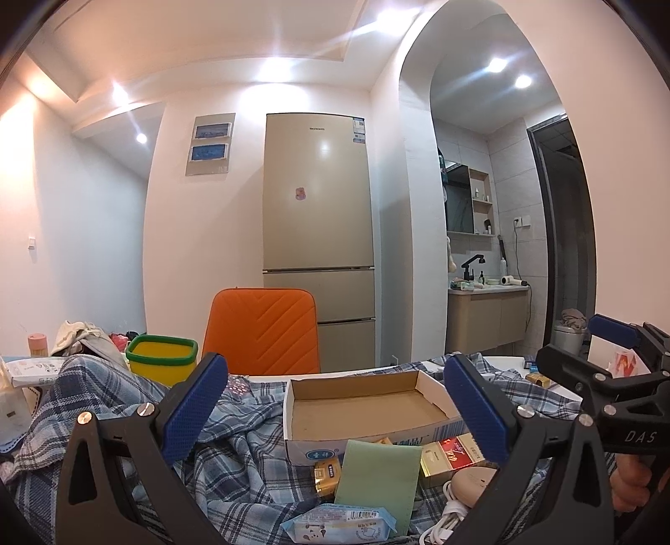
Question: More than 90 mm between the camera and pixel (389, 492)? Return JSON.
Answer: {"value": true}

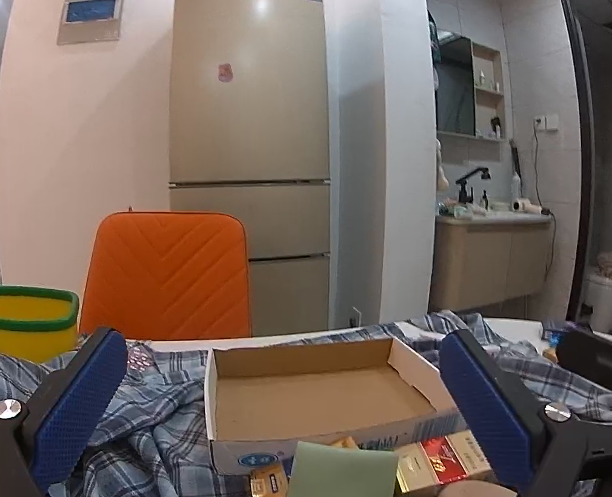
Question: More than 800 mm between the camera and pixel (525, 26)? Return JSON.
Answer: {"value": true}

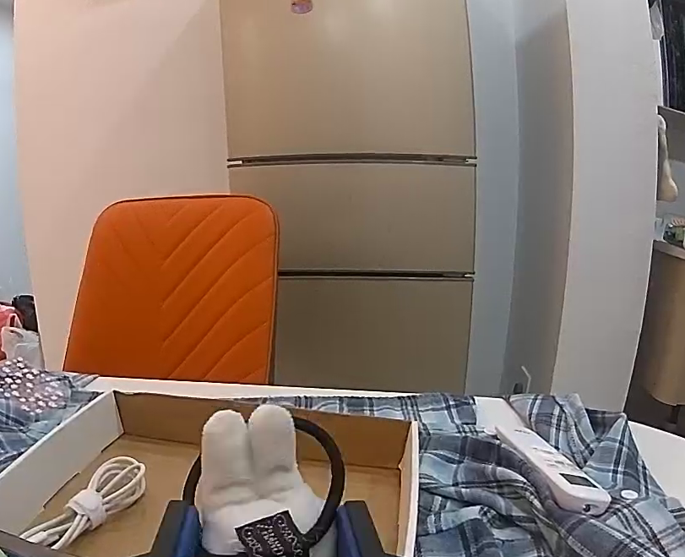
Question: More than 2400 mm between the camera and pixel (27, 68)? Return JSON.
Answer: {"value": false}

